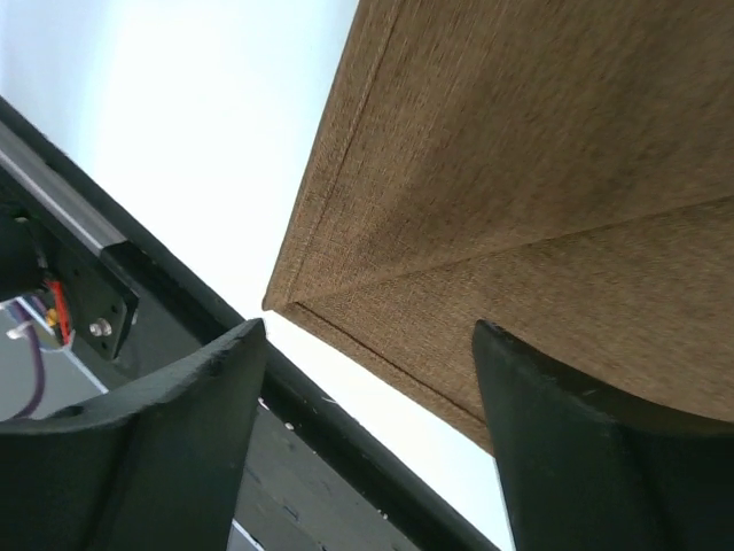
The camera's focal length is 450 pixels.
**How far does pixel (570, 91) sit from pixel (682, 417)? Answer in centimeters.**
approximately 11.8 centimeters

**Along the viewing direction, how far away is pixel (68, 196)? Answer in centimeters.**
approximately 32.5 centimeters

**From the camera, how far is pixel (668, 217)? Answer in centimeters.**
approximately 15.5 centimeters

